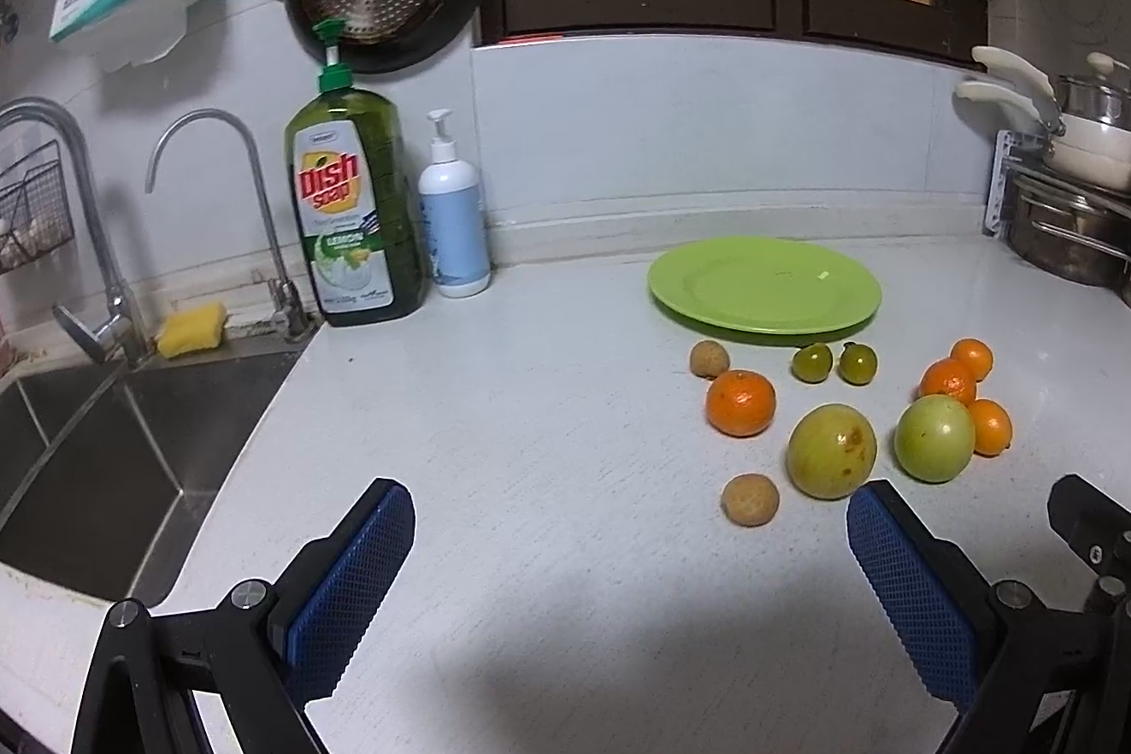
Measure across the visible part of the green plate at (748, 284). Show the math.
True size ≈ 21.8 cm
Edge pixels: (649, 273), (880, 297)
Size in the image = √((880 − 649)² + (297 − 273)²) = 232 px
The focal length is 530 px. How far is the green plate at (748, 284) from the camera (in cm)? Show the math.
Depth = focal length × true size / size in the image = 530 × 21.8 / 232 = 49.8 cm
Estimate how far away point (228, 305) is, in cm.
52.2
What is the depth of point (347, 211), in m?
0.413
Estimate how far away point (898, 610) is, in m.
0.079
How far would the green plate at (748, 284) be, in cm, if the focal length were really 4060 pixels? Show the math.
Depth = focal length × true size / size in the image = 4060 × 21.8 / 232 = 381.5 cm
